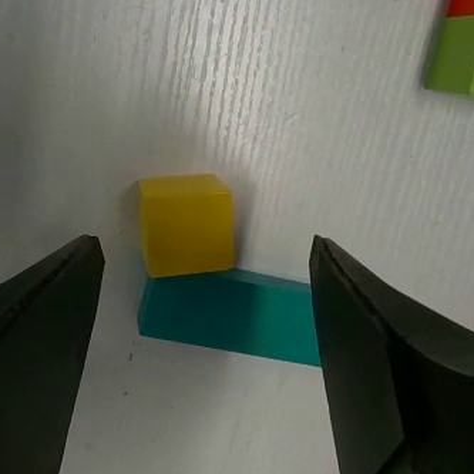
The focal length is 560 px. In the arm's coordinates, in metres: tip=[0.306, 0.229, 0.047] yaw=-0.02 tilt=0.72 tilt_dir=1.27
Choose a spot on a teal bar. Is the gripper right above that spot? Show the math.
Teal bar: at (245, 312)
Going straight down, the gripper lands at: (196, 238)
Error right in the image ≈ 0.018 m
Error up in the image ≈ -0.030 m
Image right, in the arm's axes = (cos(yaw), sin(yaw)) = (cos(-0.02), sin(-0.02)) = (1.000, -0.020)
Image up, in the arm's axes = (-sin(yaw), cos(yaw)) = (0.020, 1.000)
Move = error right × image right + error up × image up = 0.018 × (1.000, -0.020) + (-0.030) × (0.020, 1.000) = (0.017, -0.030) m
New position = tip + move = (0.306, 0.229) + (0.017, -0.030) = (0.323, 0.199) m
Distance to move = √(0.017² + (-0.030)²) = 0.034 m
Lined up (within 0.02 m)? 0.034 ≥ 0.02, so no
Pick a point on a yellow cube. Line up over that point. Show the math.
Yellow cube: at (188, 209)
Going straight down, the gripper lands at: (196, 238)
Error right in the image ≈ -0.002 m
Error up in the image ≈ 0.008 m
Image right, in the arm's axes = (cos(yaw), sin(yaw)) = (cos(-0.02), sin(-0.02)) = (1.000, -0.020)
Image up, in the arm's axes = (-sin(yaw), cos(yaw)) = (0.020, 1.000)
Move = error right × image right + error up × image up = -0.002 × (1.000, -0.020) + 0.008 × (0.020, 1.000) = (-0.002, 0.008) m
New position = tip + move = (0.306, 0.229) + (-0.002, 0.008) = (0.304, 0.237) m
Distance to move = √((-0.002)² + 0.008²) = 0.008 m
Lined up to begin with (within 0.02 m)? 0.008 < 0.02, so yes
